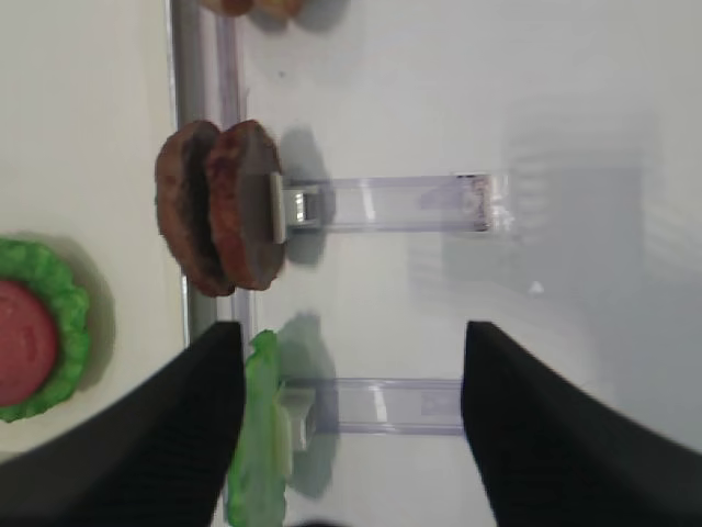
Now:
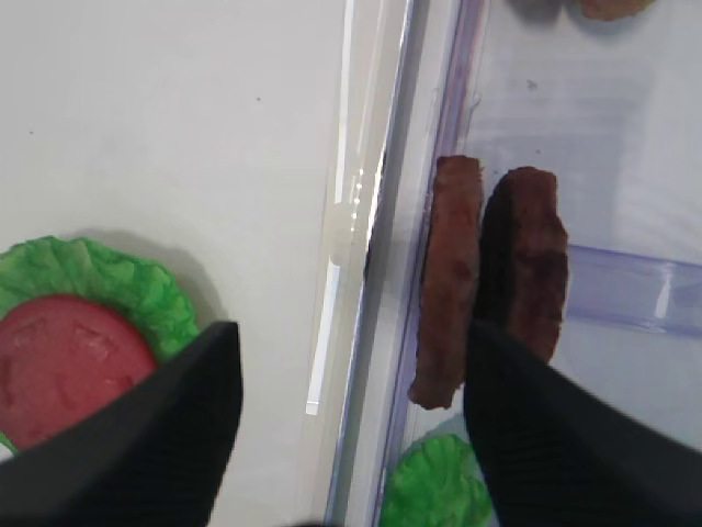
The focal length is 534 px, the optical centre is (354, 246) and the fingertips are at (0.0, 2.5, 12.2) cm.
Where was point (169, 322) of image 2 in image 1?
[54, 285]
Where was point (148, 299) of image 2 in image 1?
[38, 270]
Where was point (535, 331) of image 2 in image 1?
[220, 209]
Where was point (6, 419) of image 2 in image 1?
out of view
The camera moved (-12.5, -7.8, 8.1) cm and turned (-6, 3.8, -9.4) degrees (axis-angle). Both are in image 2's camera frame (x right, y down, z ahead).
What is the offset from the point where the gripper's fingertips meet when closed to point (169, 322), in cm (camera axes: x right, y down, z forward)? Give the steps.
Match in image 1: (54, 285)
Lens distortion: small
With the camera's turn undone = (54, 285) rotated by (6, -3.8, 9.4) degrees = (7, 175)
Parallax in x = 7 − 169 = -162 px
Pixels from centre = 7 − 354 = -347 px
Depth = (focal length × move right − pixels from centre × move ahead) / parallax = (534 × (-12.5) − (-347) × 8.1) / (-162) = (-6675 − (-2810.7)) / (-162) = -3864.3 / (-162) = 23.9 cm
Right of the camera = (x − centre x) × depth / focal length = (169 − 354) × 23.9 / 534 = -8.3 cm
Down from the camera = (y − centre y) × depth / focal length = (322 − 246) × 23.9 / 534 = 3.4 cm
Offset = (right, down, depth) − fingertips = (-8.3, 3.4, 23.9) − (0.0, 2.5, 12.2) = (-8.3, 0.9, 11.7) cm
Would closing now pinch that exact spot? no
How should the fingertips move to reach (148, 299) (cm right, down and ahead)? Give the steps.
Match in image 1: (38, 270)
Lens distortion: small
With the camera's turn undone = (38, 270) rotated by (6, -3.8, 9.4) degrees = (-9, 157)
Parallax in x = -9 − 148 = -157 px
Pixels from centre = -9 − 354 = -363 px
Depth = (focal length × move right − pixels from centre × move ahead) / parallax = (534 × (-12.5) − (-363) × 8.1) / (-157) = (-6675 − (-2940.3)) / (-157) = -3734.7 / (-157) = 23.8 cm
Right of the camera = (x − centre x) × depth / focal length = (148 − 354) × 23.8 / 534 = -9.2 cm
Down from the camera = (y − centre y) × depth / focal length = (299 − 246) × 23.8 / 534 = 2.4 cm
Offset = (right, down, depth) − fingertips = (-9.2, 2.4, 23.8) − (0.0, 2.5, 12.2) = (-9.2, -0.1, 11.6) cm
Would closing now pinch that exact spot? no
